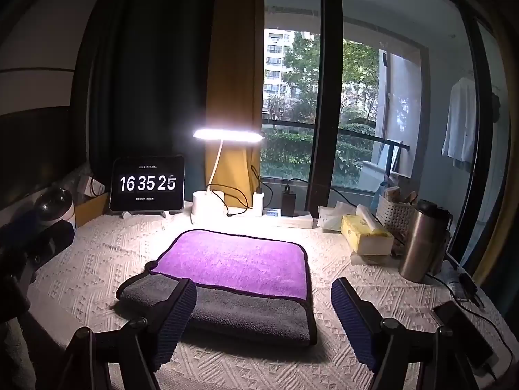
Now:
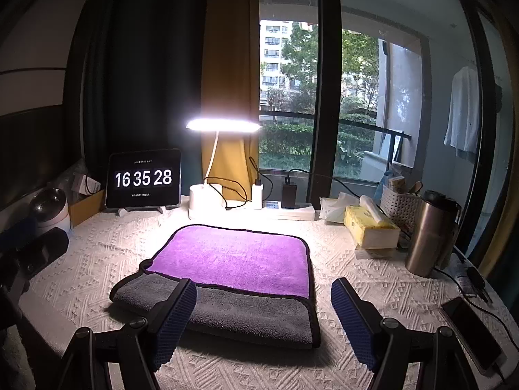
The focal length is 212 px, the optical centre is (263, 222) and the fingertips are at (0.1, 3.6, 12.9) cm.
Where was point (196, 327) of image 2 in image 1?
[201, 324]
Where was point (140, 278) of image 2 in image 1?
[146, 278]
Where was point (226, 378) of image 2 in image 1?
[229, 372]
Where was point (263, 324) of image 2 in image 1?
[264, 322]
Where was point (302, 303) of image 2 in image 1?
[300, 304]
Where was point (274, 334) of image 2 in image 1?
[274, 331]
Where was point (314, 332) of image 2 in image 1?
[312, 330]
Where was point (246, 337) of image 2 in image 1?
[247, 334]
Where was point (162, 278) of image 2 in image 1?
[167, 279]
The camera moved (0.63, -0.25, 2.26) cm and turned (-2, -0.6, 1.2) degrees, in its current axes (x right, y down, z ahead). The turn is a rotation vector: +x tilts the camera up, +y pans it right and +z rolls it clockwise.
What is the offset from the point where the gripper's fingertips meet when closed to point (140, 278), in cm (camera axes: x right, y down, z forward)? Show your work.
Same point in image 1: (146, 278)
Lens distortion: too large to triangulate
Estimated depth ~ 29.6 cm
Right of the camera ~ -20.1 cm
Down from the camera ~ 9.1 cm
From the fingertips = (right, down, depth) - fingertips = (-20.1, 9.1, 29.6) - (0.1, 3.6, 12.9) = (-20.2, 5.5, 16.7) cm
If I closed now, would that point be between the fingertips? no
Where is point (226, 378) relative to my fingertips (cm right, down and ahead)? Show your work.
Same point in image 1: (229, 372)
Lens distortion: too large to triangulate
Estimated depth ~ 18.4 cm
Right of the camera ~ -4.1 cm
Down from the camera ~ 17.1 cm
From the fingertips = (right, down, depth) - fingertips = (-4.1, 17.1, 18.4) - (0.1, 3.6, 12.9) = (-4.2, 13.5, 5.5) cm
If I closed now, would that point be between the fingertips? no
